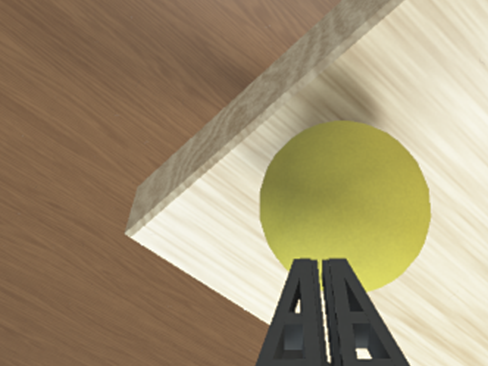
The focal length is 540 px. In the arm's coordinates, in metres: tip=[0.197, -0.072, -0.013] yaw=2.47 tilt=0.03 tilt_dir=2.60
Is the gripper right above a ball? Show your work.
Ball: pixel (346, 202)
Spot straight below the gripper: (313, 225)
Offset right in the image: about 0.008 m
Offset up in the image: about 0.006 m
Image right, in the arm's axes = (cos(yaw), sin(yaw)) = (cos(2.47), sin(2.47)) = (-0.783, 0.622)
Image up, in the arm's axes = (-sin(yaw), cos(yaw)) = (-0.622, -0.783)
Move = offset right * image right + offset up * image up = 0.008 * (-0.783, 0.622) + 0.006 * (-0.622, -0.783) = (-0.010, 0.000) m
Target = tip + move = (0.197, -0.072) + (-0.010, 0.000) = (0.187, -0.072) m
Length of the move = sqrt((-0.010)^2 + 0.000^2) = 0.010 m
Lined up (within 0.02 m)? 0.010 < 0.02, so yes
